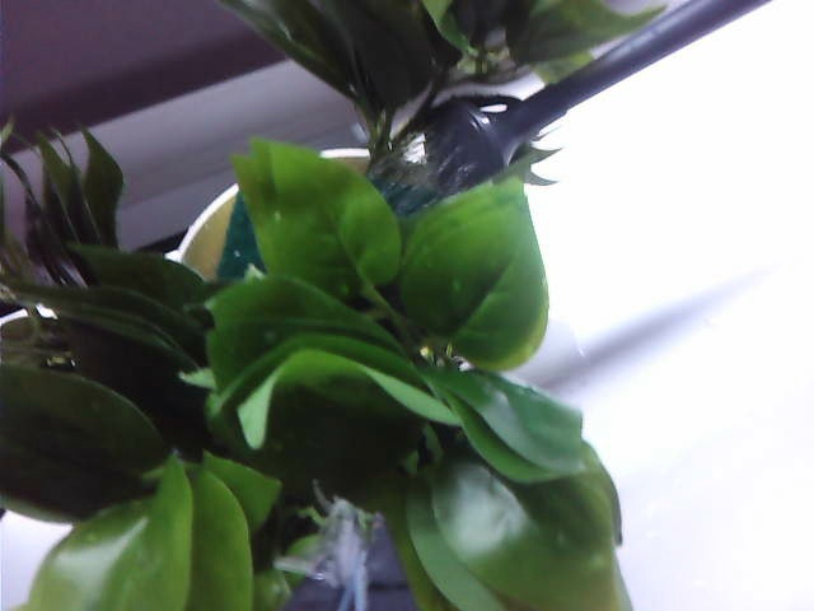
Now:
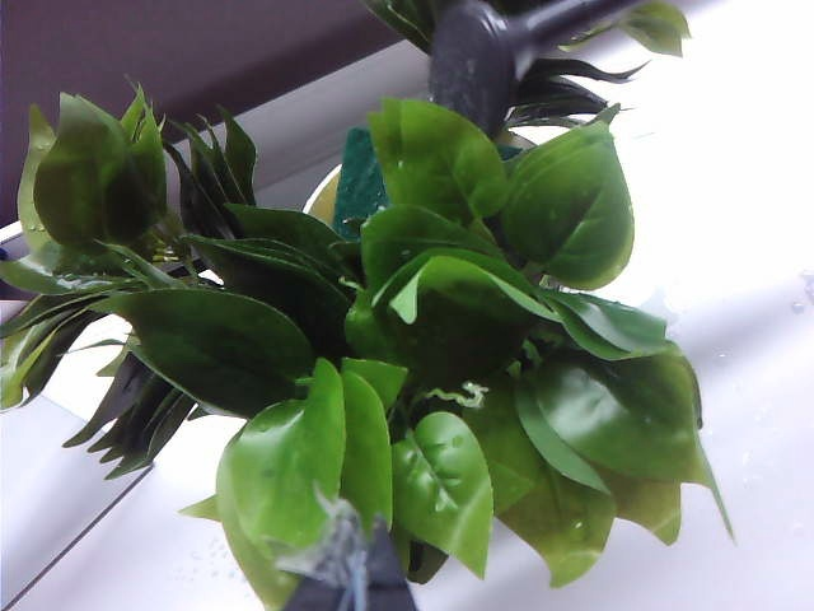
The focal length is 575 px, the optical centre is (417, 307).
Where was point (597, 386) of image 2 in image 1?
[503, 493]
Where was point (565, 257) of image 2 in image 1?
[470, 334]
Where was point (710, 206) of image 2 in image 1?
[620, 244]
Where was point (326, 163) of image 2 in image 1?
[222, 176]
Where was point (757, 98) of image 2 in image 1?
[666, 136]
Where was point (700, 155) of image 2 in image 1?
[610, 191]
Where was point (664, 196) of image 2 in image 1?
[576, 232]
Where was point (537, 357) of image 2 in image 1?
[438, 448]
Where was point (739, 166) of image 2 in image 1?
[648, 204]
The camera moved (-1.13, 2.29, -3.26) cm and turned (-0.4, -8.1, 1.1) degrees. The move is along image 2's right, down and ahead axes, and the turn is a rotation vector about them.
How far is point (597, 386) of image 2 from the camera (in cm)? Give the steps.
In image 1: (503, 493)
Lens distortion: small
With the camera's turn undone = (503, 493) rotated by (0.4, 8.1, -1.1) degrees = (592, 492)
Disparity in y = 492 - 386 = 106 px
Pixels from centre = 492 - 307 = 185 px
Depth = (focal length * move down - pixels from centre * move ahead) / disparity = (575 * 2.29 - 185 * (-3.26)) / 106 = (1316.75 - (-603.1)) / 106 = 1919.85 / 106 = 18.1 cm
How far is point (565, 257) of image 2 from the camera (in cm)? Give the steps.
In image 1: (470, 334)
Lens distortion: small
With the camera's turn undone = (470, 334) rotated by (0.4, 8.1, -1.1) degrees = (554, 329)
Disparity in y = 329 - 257 = 72 px
Pixels from centre = 329 - 307 = 22 px
Depth = (focal length * move down - pixels from centre * move ahead) / disparity = (575 * 2.29 - 22 * (-3.26)) / 72 = (1316.75 - (-71.72)) / 72 = 1388.47 / 72 = 19.3 cm
